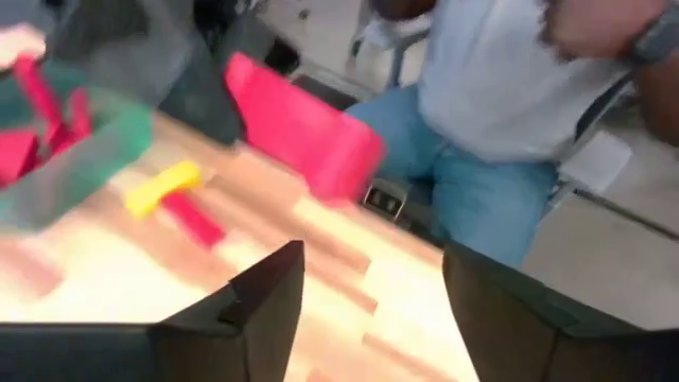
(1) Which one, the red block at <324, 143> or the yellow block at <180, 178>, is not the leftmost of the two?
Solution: the red block
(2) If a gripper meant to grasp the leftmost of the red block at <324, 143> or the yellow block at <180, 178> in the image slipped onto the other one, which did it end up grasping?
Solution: the red block
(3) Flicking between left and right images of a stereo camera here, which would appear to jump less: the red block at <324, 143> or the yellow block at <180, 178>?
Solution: the yellow block
